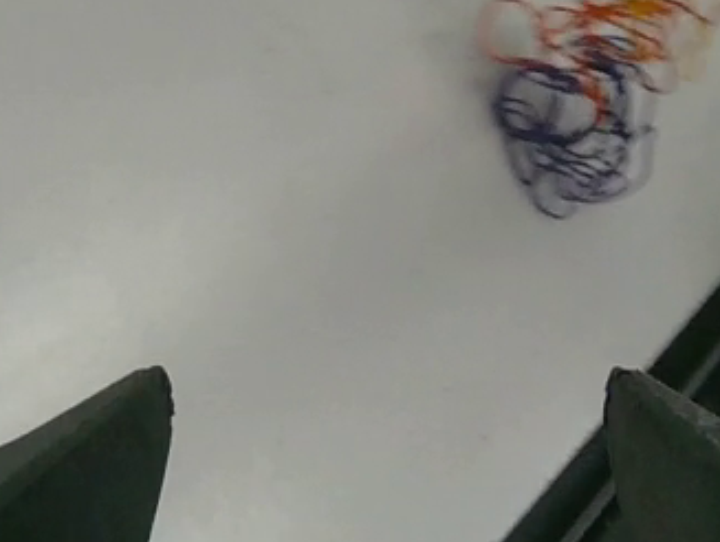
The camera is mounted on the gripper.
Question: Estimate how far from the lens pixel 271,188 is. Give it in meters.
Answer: 0.346 meters

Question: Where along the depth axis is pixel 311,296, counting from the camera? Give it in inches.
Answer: 13.6 inches

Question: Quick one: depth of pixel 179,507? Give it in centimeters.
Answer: 30.1 centimeters

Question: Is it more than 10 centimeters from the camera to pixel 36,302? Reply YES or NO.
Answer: YES

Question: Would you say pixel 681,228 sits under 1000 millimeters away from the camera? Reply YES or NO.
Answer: YES

